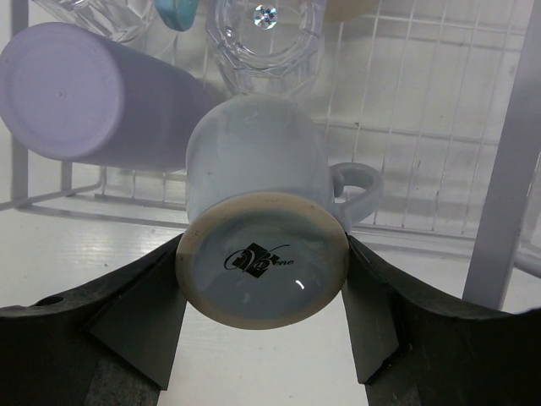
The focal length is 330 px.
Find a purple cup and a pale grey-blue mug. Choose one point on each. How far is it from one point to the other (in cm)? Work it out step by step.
Purple cup: at (76, 92), depth ≈ 14.4 cm
Pale grey-blue mug: at (254, 169), depth ≈ 12.5 cm
Difference in the image plane ≈ 8.7 cm
Depth difference = 14.4 − 12.5 = 1.9 cm
Straight-line distance = √(difference in the image plane² + depth difference²) = √(8.7² + 1.9²) = 8.9 cm
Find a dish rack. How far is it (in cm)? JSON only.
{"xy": [423, 127], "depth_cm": 31.6}
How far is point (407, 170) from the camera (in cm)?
32.3
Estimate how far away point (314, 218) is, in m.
0.115
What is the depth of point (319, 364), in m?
0.359
